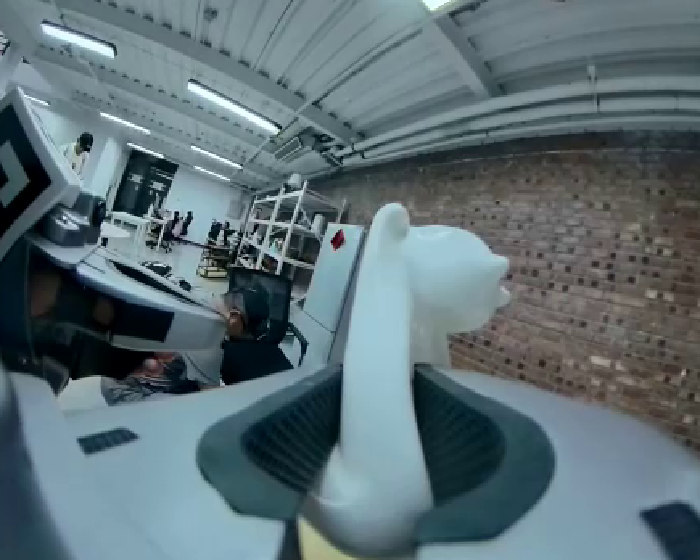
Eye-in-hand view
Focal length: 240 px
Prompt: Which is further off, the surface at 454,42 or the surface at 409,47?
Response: The surface at 409,47

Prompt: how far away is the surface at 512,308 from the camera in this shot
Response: 1.31 m

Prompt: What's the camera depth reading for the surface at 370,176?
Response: 2.72 m

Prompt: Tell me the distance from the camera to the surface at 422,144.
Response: 1.85 m

